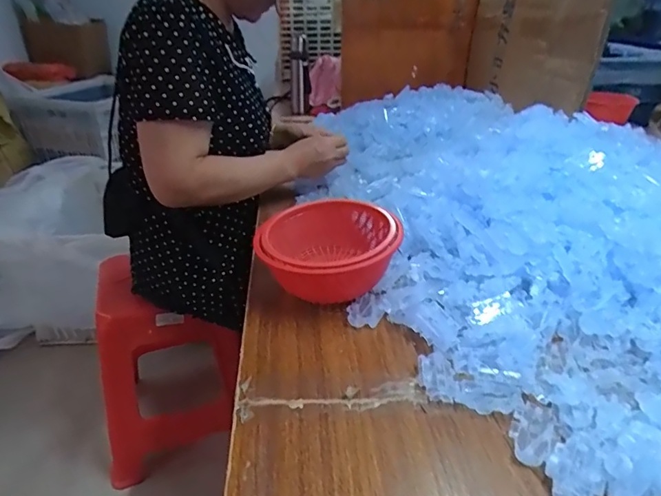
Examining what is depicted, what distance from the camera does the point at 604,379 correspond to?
0.508 metres

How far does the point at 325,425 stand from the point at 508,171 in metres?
0.502

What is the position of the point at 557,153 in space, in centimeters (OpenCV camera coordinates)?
(38.9, -16.1, 80.3)

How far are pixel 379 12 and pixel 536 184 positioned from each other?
0.877 m

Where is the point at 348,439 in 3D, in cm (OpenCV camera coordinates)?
(1.7, 18.6, 45.4)

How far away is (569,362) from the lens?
1.767 feet

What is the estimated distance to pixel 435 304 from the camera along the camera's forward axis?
582 millimetres

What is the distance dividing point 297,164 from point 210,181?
16.8 centimetres

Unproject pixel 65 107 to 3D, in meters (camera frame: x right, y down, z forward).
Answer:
(-1.178, -0.622, 2.077)

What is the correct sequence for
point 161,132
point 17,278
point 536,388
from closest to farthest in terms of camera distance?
1. point 536,388
2. point 161,132
3. point 17,278

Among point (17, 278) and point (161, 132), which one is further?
point (17, 278)

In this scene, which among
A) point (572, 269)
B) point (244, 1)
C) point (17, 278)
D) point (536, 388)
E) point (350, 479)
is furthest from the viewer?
point (17, 278)

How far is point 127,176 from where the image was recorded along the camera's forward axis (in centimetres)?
86.2

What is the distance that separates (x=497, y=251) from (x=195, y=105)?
50.5 centimetres

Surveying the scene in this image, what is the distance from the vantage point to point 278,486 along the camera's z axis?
410 millimetres

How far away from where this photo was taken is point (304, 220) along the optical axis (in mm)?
724

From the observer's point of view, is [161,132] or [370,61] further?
[370,61]

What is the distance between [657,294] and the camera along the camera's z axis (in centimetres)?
58.1

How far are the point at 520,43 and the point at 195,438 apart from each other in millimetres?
1247

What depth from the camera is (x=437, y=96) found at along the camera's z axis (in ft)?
4.180

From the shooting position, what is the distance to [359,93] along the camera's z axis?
1.438 metres

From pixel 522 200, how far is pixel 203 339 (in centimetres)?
101.7

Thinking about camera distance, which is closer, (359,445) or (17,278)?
(359,445)
